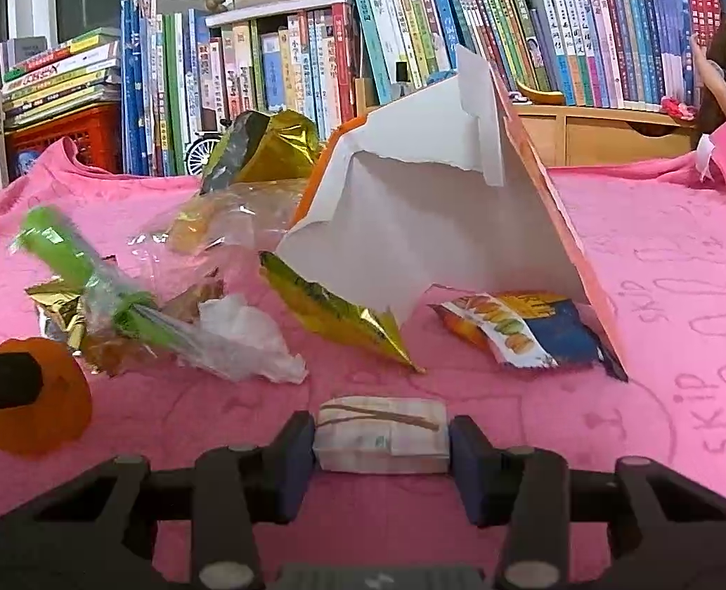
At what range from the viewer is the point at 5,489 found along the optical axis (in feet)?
0.502

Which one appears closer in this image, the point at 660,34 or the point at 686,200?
the point at 686,200

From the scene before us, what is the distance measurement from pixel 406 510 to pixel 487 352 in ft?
0.329

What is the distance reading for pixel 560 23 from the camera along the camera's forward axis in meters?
0.550

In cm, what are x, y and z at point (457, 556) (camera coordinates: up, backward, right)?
(-7.0, -12.7, 2.5)

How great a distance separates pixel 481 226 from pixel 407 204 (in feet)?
0.119

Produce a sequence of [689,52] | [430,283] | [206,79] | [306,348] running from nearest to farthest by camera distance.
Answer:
[306,348] < [430,283] < [689,52] < [206,79]

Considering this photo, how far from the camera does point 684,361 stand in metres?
0.201

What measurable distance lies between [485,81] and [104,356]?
20.0 cm

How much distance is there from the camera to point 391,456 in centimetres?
13.6

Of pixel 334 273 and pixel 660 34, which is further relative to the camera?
pixel 660 34

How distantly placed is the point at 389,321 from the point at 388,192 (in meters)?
0.066

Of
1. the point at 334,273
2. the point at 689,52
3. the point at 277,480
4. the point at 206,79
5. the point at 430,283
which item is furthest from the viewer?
the point at 206,79

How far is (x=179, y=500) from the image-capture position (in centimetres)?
8.3

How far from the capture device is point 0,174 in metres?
0.672

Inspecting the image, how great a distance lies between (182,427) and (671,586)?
178 millimetres

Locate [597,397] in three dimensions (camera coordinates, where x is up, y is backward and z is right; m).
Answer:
(-0.040, -0.187, 0.091)

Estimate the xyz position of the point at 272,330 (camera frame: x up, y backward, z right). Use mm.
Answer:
(-15, -220, -38)

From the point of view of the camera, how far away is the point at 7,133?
0.686m

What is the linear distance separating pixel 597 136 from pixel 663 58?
0.513 feet

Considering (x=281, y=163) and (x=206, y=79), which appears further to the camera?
(x=206, y=79)

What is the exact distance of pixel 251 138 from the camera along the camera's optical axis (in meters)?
0.290

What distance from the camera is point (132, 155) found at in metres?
0.700
